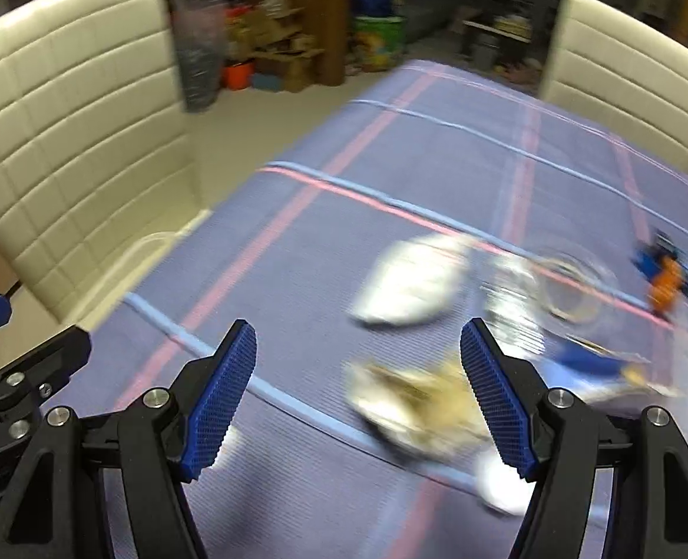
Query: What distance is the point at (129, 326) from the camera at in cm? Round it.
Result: ~20 cm.
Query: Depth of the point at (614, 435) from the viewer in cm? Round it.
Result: ~7 cm.
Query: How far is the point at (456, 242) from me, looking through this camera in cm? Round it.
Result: ~22 cm.
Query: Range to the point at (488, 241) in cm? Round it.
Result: ~26 cm.
